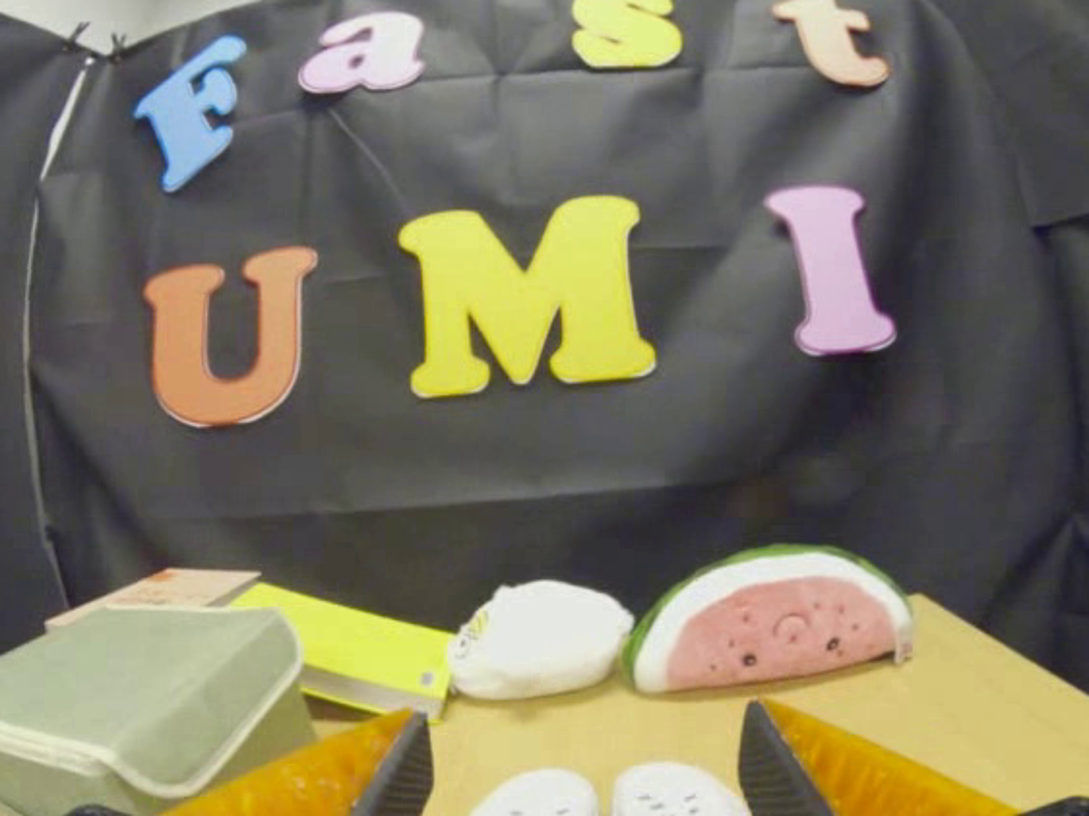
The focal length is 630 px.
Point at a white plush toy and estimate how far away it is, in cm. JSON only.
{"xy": [541, 640], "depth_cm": 57.3}
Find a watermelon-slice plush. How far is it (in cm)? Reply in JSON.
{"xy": [791, 611], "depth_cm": 55.7}
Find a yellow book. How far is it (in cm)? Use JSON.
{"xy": [378, 669], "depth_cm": 55.9}
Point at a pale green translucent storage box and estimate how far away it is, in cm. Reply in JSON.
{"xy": [146, 698], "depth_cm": 26.0}
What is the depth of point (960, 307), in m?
0.827
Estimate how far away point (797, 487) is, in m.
0.874
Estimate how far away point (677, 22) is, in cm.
80.3
